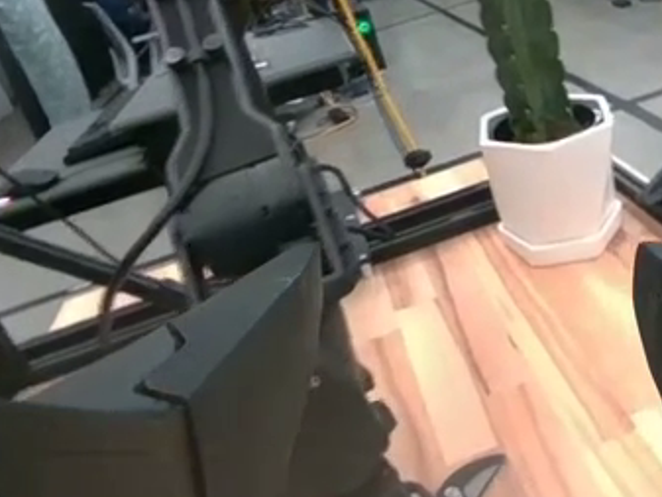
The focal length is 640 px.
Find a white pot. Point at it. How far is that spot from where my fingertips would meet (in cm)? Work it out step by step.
Where the fingertips would meet: at (482, 268), depth: about 10.9 cm
White pot: at (551, 177), depth: about 60.5 cm
Forward = object depth - fingertip depth = 60.5 - 10.9 = 49.6 cm
Right of the fingertips: about 11.3 cm
Down from the fingertips: about -0.2 cm
Total distance = sqrt(forward^2 + right^2 + down^2) = sqrt(49.6^2 + 11.3^2 + (-0.2)^2) = 50.9 cm
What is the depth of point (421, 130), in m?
3.537
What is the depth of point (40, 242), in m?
0.664
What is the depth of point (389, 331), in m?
0.630
